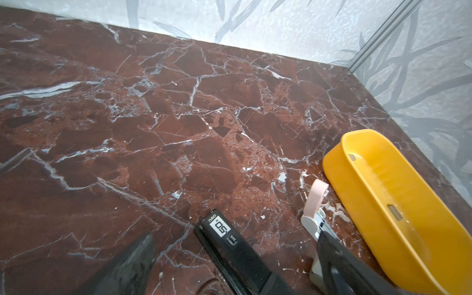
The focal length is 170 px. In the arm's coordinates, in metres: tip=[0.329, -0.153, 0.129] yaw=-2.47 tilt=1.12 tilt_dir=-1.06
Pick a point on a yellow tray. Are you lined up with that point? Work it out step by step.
Yellow tray: pixel (417, 238)
Going straight down, the gripper lands at: (199, 259)
Offset right in the image ≈ 0.402 m
Offset up in the image ≈ 0.037 m
Image right, in the arm's axes = (cos(yaw), sin(yaw)) = (cos(-2.47), sin(-2.47)) = (-0.783, -0.622)
Image up, in the arm's axes = (-sin(yaw), cos(yaw)) = (0.622, -0.783)
Move = offset right × image right + offset up × image up = 0.402 × (-0.783, -0.622) + 0.037 × (0.622, -0.783) = (-0.292, -0.279) m
Goal = tip + move = (0.329, -0.153) + (-0.292, -0.279) = (0.037, -0.432) m
Distance to move = √((-0.292)² + (-0.279)²) = 0.404 m
Lined up (within 0.02 m)? 0.404 ≥ 0.02, so no
